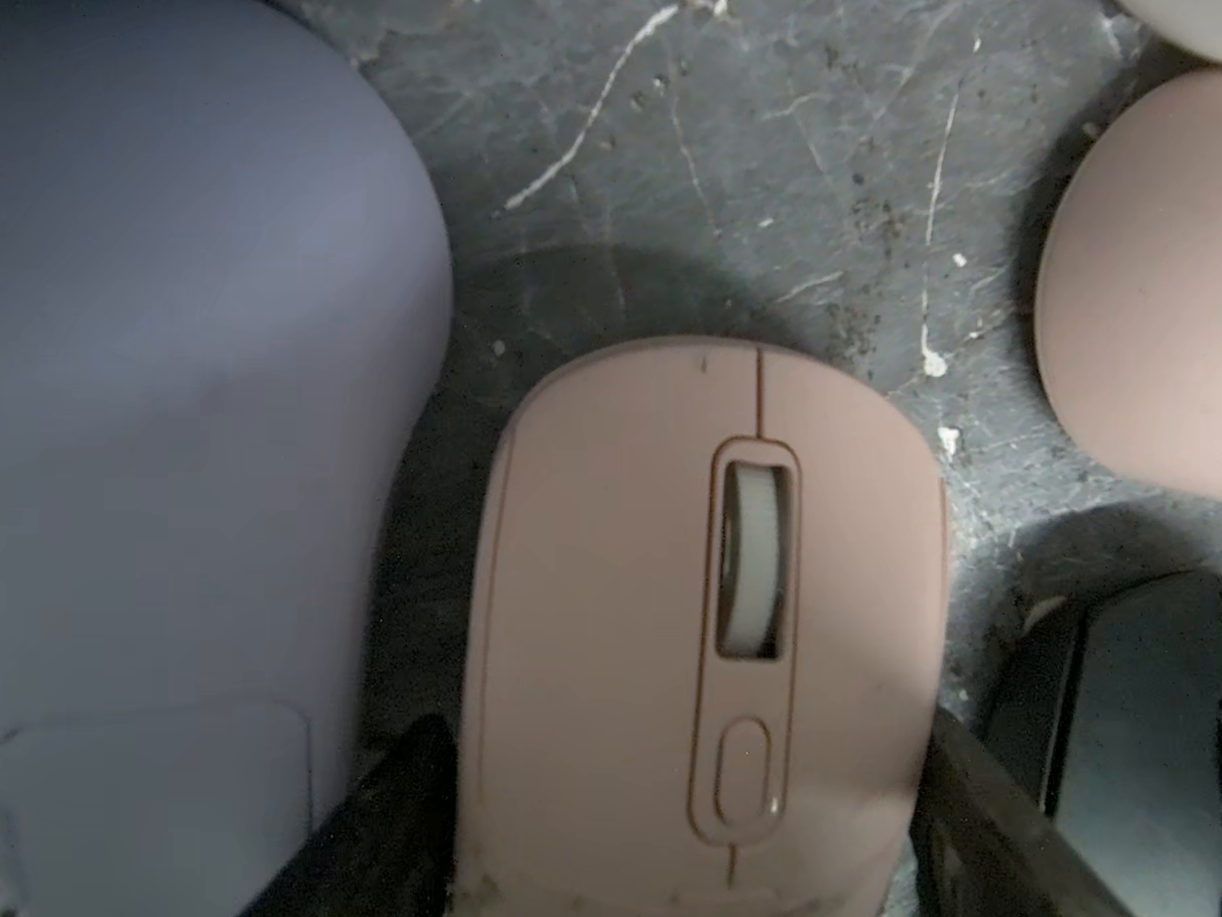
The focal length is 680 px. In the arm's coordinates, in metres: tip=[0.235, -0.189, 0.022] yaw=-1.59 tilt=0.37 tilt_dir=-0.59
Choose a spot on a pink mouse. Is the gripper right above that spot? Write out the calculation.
Pink mouse: at (712, 638)
Spot straight below the gripper: (683, 760)
Gap right in the picture ≈ -0.002 m
Gap up in the picture ≈ 0.029 m
Picture right, in the arm's axes = (cos(yaw), sin(yaw)) = (cos(-1.59), sin(-1.59)) = (-0.019, -1.000)
Picture up, in the arm's axes = (-sin(yaw), cos(yaw)) = (1.000, -0.019)
Move = gap right × picture right + gap up × picture up = -0.002 × (-0.019, -1.000) + 0.029 × (1.000, -0.019) = (0.029, 0.001) m
New position = tip + move = (0.235, -0.189) + (0.029, 0.001) = (0.264, -0.188) m
Distance to move = √(0.029² + 0.001²) = 0.029 m
Lined up (within 0.02 m)? 0.029 ≥ 0.02, so no
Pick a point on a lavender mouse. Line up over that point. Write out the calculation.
Lavender mouse: at (30, 376)
Spot straight below the gripper: (683, 760)
Gap right in the picture ≈ -0.059 m
Gap up in the picture ≈ 0.056 m
Picture right, in the arm's axes = (cos(yaw), sin(yaw)) = (cos(-1.59), sin(-1.59)) = (-0.019, -1.000)
Picture up, in the arm's axes = (-sin(yaw), cos(yaw)) = (1.000, -0.019)
Move = gap right × picture right + gap up × picture up = -0.059 × (-0.019, -1.000) + 0.056 × (1.000, -0.019) = (0.057, 0.058) m
New position = tip + move = (0.235, -0.189) + (0.057, 0.058) = (0.292, -0.131) m
Distance to move = √(0.057² + 0.058²) = 0.081 m
Lined up to begin with (within 0.02 m)? 0.081 ≥ 0.02, so no
